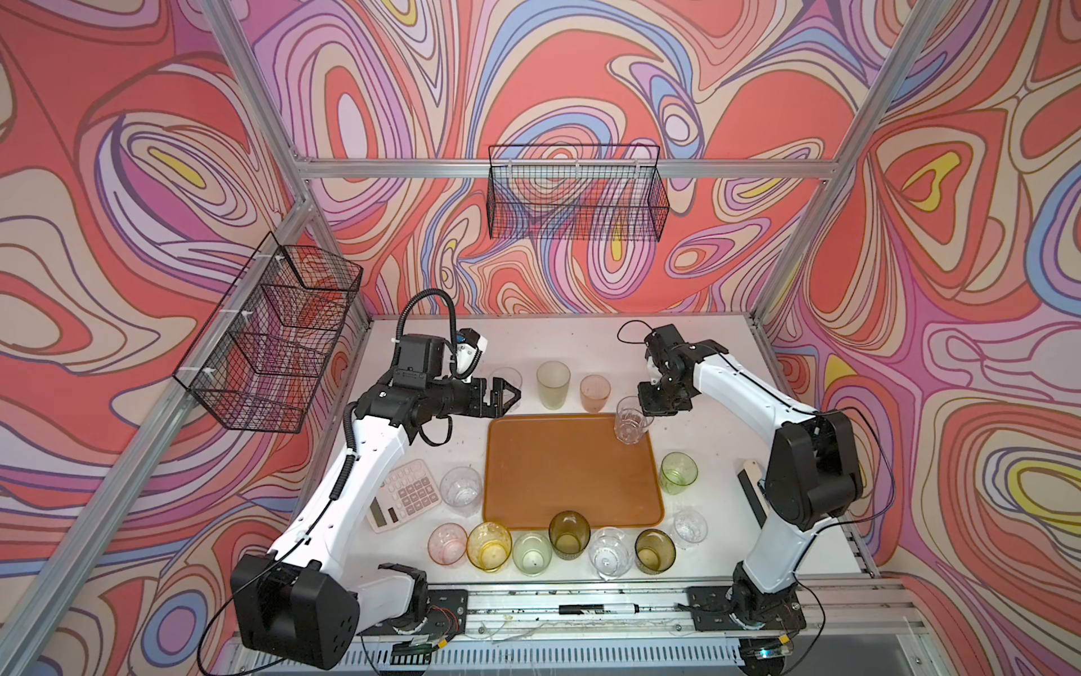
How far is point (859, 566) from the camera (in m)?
0.807
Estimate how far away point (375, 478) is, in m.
0.487
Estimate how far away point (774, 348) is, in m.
1.217
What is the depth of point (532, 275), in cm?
117.3
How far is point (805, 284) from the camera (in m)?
1.057
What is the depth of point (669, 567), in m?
0.741
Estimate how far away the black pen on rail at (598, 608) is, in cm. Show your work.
Physical size ≈ 14.9 cm
Opposite edges: (557, 609), (639, 608)
Apparent size = √((639 - 557)² + (609 - 608)²) = 82 px
Focal length ≈ 410 px
Distance = focal length · physical size / apparent size = 410 · 14.9 / 82 = 74.5 cm
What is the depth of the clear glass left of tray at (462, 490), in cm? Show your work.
Physical size ≈ 9.7 cm
Opposite edges: (446, 506), (478, 474)
Apparent size = √((478 - 446)² + (506 - 474)²) = 45 px
Distance = focal length · physical size / apparent size = 410 · 9.7 / 45 = 88.4 cm
